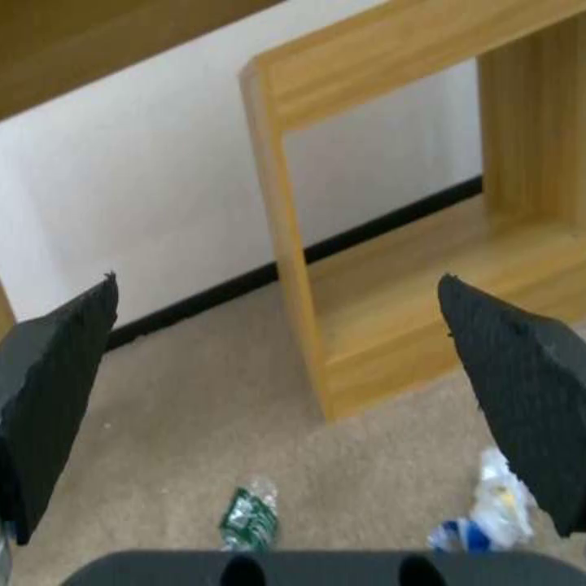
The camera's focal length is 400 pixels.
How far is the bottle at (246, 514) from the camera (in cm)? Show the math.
Real size ~ 7.7 cm
Edge pixels: (223, 516), (278, 513)
Apparent size = sqrt((278 - 223)**2 + (516 - 513)**2) = 55 px
Distance = focal length * real size / apparent size = 400 * 7.7 / 55 = 56.0 cm
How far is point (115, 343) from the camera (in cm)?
127.8
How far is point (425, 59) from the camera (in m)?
0.55
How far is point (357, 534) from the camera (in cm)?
53.1
